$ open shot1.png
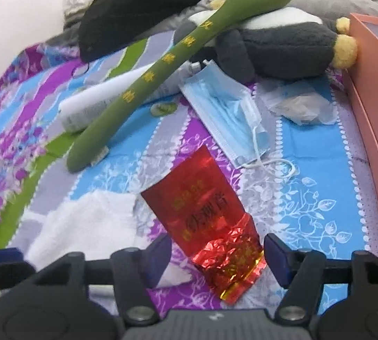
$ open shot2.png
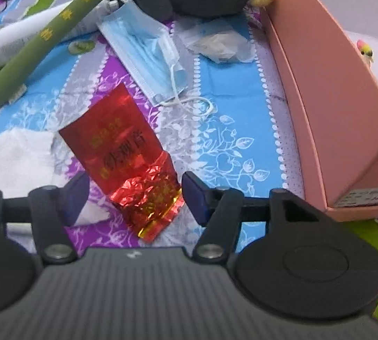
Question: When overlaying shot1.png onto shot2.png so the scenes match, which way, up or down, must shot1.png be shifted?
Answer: Up

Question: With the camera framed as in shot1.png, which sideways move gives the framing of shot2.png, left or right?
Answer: Right

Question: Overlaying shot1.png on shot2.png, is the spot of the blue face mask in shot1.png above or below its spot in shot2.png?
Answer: Below

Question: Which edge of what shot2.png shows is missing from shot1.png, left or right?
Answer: Right

